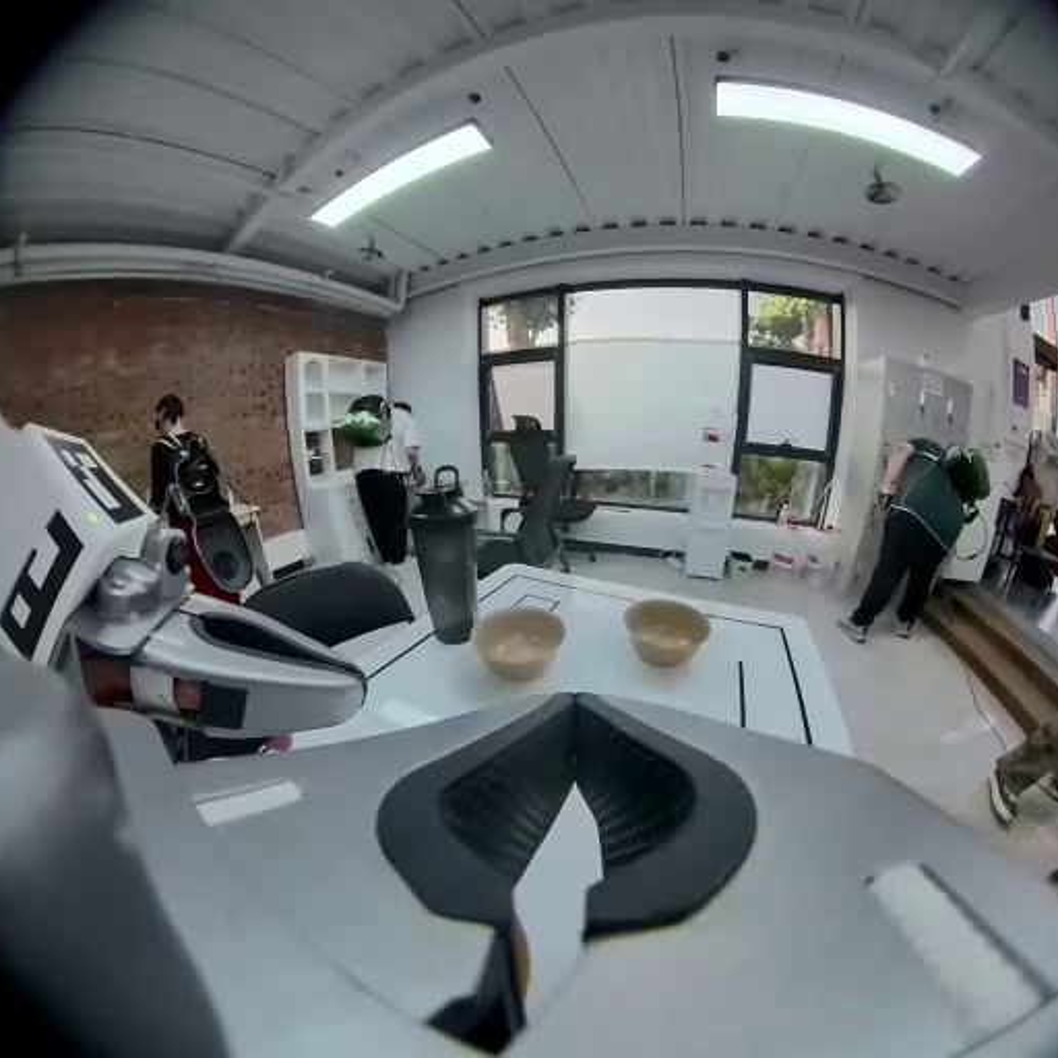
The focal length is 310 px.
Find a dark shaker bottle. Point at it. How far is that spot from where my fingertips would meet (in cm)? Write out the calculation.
Where the fingertips would meet: pixel (557, 681), depth ≈ 10.7 cm
Dark shaker bottle: pixel (451, 550), depth ≈ 38.5 cm
Ahead = object depth − fingertip depth = 38.5 − 10.7 = 27.8 cm
Right of the fingertips ≈ -15.4 cm
Down from the fingertips ≈ -3.3 cm
Straight-line distance = √(ahead² + right² + down²) = √(27.8² + (-15.4)² + (-3.3)²) = 32.0 cm
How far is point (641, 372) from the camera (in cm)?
273.8
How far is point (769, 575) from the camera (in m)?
2.45
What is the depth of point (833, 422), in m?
2.28
